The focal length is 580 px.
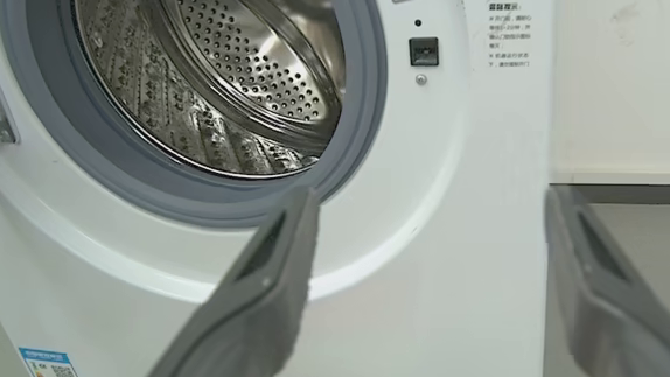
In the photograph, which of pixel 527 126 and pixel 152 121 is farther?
pixel 152 121

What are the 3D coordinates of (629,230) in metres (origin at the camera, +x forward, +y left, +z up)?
(0.967, -0.521, -0.075)

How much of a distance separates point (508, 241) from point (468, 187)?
6.2 centimetres

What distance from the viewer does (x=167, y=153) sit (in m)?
0.650

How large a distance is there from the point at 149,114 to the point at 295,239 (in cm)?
70.3

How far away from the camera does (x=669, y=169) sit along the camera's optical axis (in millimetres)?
985

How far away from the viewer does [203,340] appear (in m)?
0.084

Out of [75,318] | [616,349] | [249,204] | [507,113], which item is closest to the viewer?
[616,349]

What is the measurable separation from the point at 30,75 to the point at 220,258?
0.776 ft

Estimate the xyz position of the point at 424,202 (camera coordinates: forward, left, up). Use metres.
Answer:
(0.496, -0.077, -0.012)

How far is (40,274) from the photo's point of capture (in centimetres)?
65.9

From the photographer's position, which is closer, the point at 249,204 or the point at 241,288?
the point at 241,288

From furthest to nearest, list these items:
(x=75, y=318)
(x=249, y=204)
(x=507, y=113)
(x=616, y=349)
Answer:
(x=75, y=318) > (x=249, y=204) > (x=507, y=113) > (x=616, y=349)

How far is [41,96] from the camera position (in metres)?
0.566

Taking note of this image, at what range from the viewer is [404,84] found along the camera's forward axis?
45.6 centimetres

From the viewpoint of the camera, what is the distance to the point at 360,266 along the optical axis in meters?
0.545

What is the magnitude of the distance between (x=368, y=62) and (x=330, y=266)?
20.7 centimetres

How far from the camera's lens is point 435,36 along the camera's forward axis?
429 millimetres

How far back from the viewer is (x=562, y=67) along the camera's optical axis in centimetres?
95.3

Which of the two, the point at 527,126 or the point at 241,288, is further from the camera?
the point at 527,126

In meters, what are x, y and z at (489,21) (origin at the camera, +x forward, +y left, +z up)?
(0.394, -0.108, 0.118)

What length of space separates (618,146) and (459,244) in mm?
656

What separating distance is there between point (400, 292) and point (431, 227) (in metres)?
0.081
